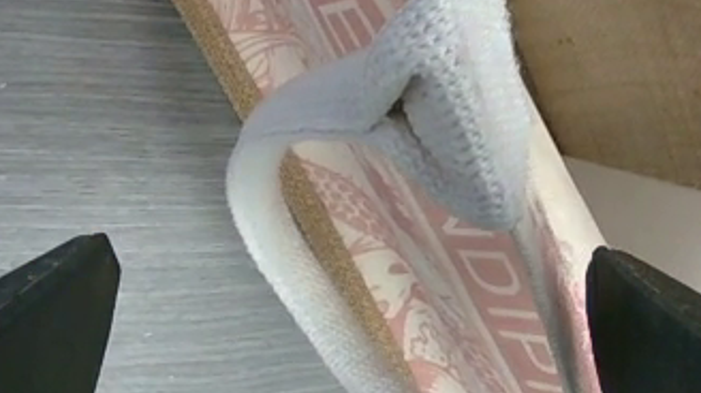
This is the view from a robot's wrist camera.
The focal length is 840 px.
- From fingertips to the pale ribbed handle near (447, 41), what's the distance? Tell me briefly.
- The separation between the fingertips and the pale ribbed handle near (447, 41) measures 5.8 cm.
